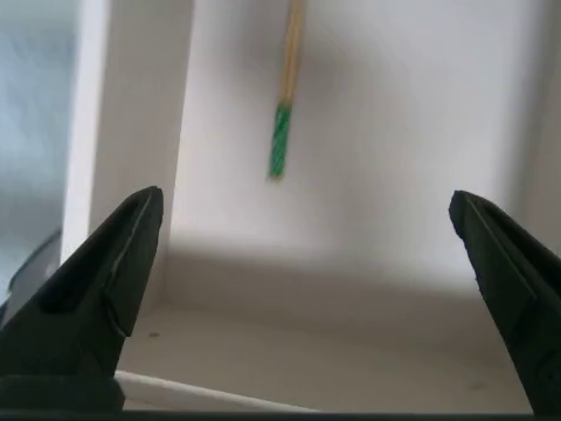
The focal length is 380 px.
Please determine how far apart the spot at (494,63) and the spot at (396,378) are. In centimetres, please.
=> 30.1 cm
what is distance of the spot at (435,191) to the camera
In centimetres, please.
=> 36.9 cm
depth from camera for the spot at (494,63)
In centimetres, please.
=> 36.2 cm
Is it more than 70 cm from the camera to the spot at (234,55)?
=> no
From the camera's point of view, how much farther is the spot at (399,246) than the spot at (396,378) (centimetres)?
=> 8.9 cm
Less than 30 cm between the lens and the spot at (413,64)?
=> no
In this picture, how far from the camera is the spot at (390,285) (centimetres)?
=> 36.4 cm
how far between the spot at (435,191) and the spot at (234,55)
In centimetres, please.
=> 23.6 cm
